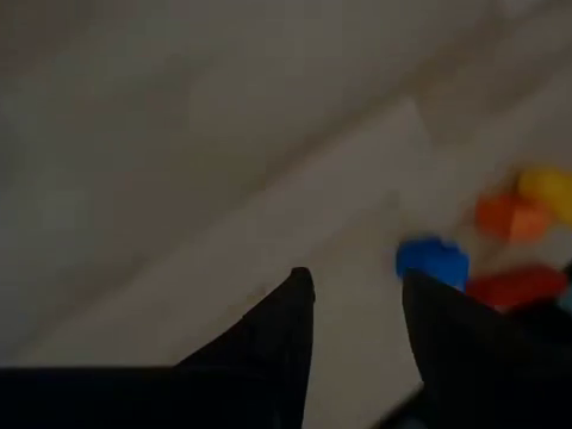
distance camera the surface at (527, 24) 22.9 cm.
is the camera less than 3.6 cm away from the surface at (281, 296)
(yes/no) No.
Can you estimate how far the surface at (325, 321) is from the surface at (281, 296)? 17.0 cm.
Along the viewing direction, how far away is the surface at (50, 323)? 19.8 cm.
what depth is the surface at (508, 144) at 24.9 cm.
